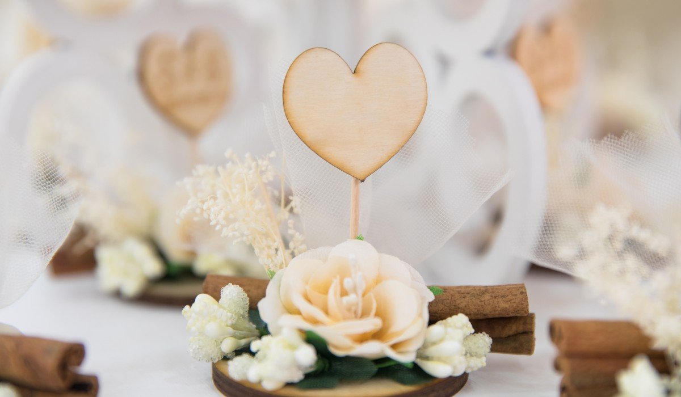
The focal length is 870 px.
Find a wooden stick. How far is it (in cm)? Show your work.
Position in the image: (354, 207)
Edges: (354, 177), (354, 237)
Apparent size = 237 - 177 = 60 px
Physical size ≈ 1.5 cm
Distance from the camera = focal length × physical size / apparent size = 870 × 1.5 / 60 = 21.8 cm
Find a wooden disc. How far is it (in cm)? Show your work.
Position in the image: (173, 291)
Edges: (137, 298), (202, 287)
Apparent size = √((202 - 137)² + (298 - 287)²) = 66 px
Physical size ≈ 2.1 cm
Distance from the camera = focal length × physical size / apparent size = 870 × 2.1 / 66 = 27.7 cm
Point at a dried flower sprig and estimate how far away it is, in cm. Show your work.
Position in the image: (247, 206)
Edges: (198, 165), (300, 253)
Apparent size = √((300 - 198)² + (253 - 165)²) = 135 px
Physical size ≈ 3.3 cm
Distance from the camera = focal length × physical size / apparent size = 870 × 3.3 / 135 = 21.3 cm
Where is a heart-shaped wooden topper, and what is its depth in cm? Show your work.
Position in the image: (355, 105)
Edges: (285, 109), (426, 100)
Apparent size = √((426 - 285)² + (109 - 100)²) = 141 px
Physical size ≈ 3.3 cm
Distance from the camera = focal length × physical size / apparent size = 870 × 3.3 / 141 = 20.4 cm
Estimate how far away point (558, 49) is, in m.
0.32
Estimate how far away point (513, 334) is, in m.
0.21
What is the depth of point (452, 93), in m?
0.29
